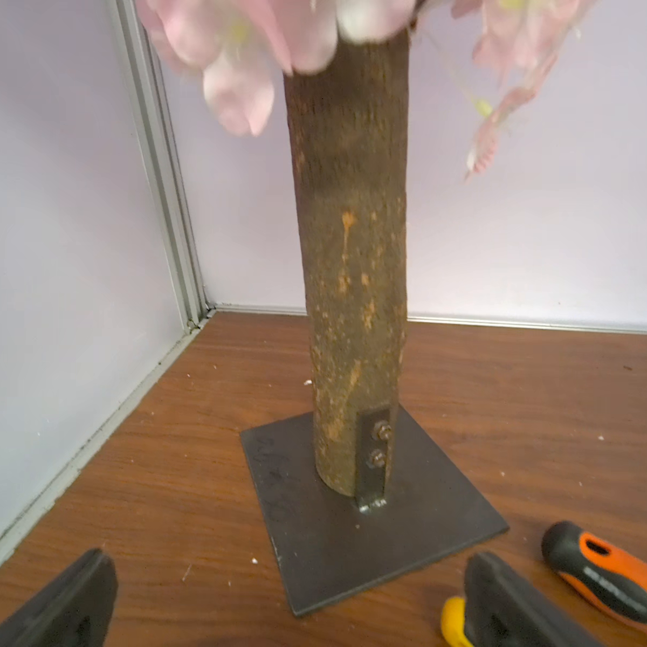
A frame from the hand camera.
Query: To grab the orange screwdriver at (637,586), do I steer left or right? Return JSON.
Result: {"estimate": "right"}
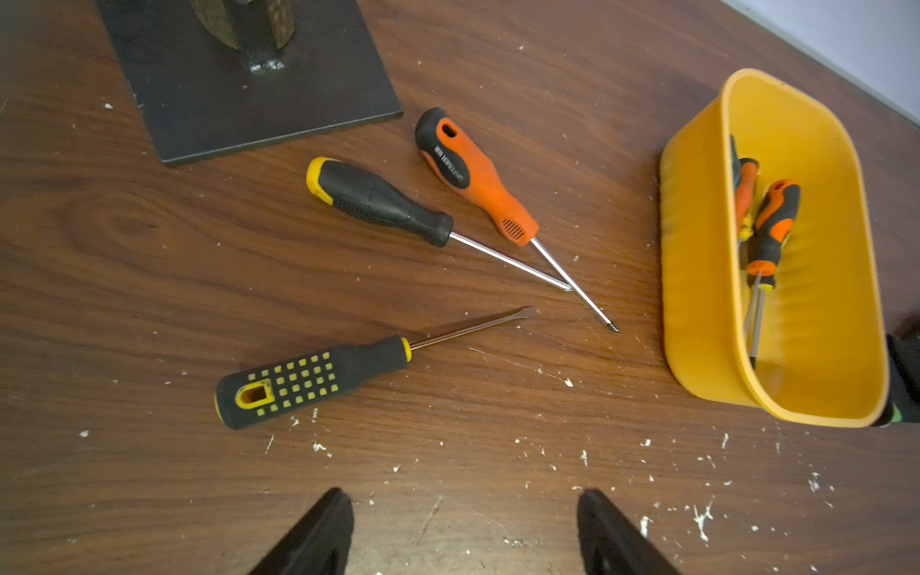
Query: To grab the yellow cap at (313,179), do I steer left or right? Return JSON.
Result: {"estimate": "left"}
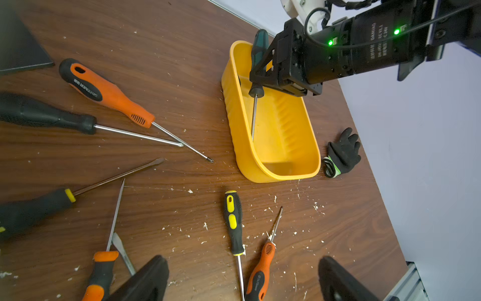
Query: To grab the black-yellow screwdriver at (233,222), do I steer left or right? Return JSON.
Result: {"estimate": "left"}
